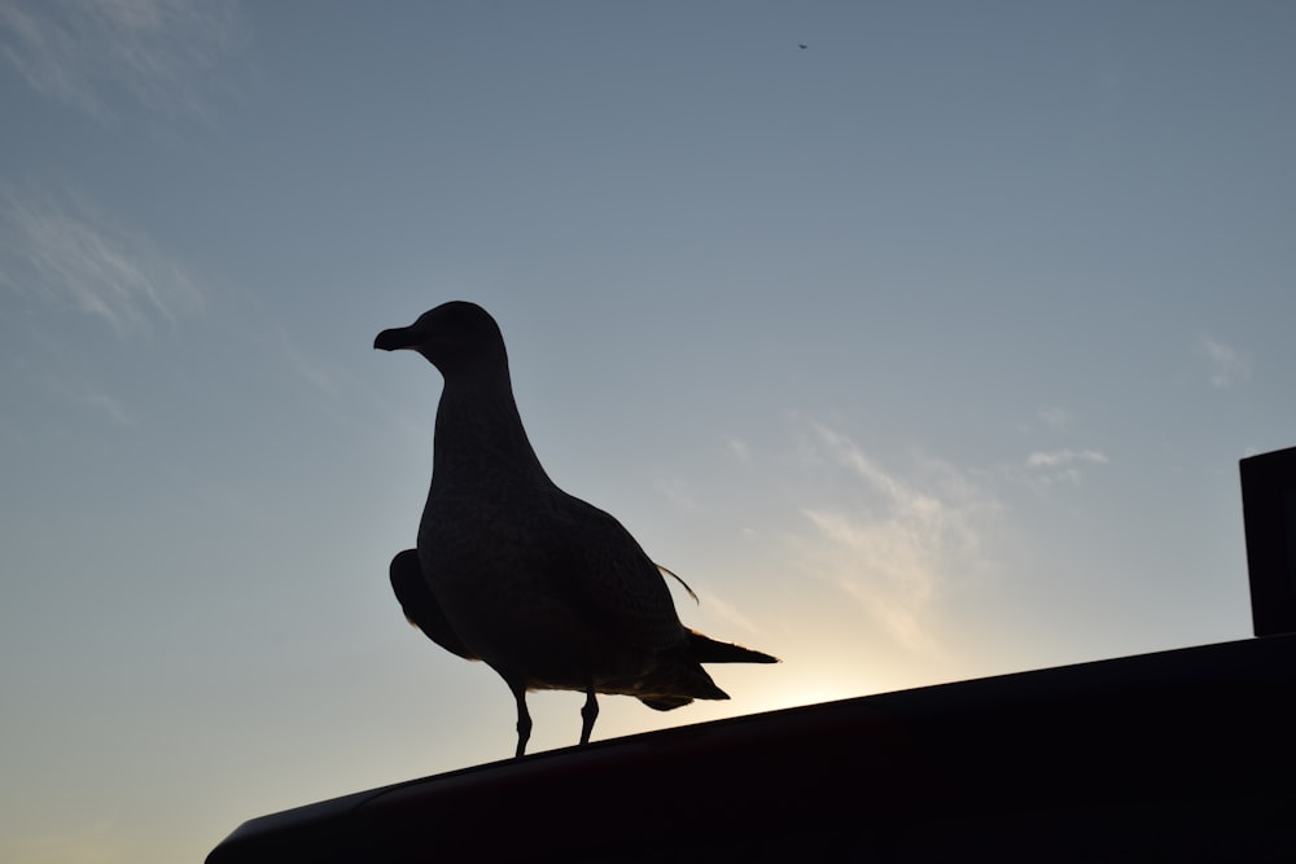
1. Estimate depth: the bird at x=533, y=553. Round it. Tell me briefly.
The camera is 1.7 metres from the bird at x=533, y=553.
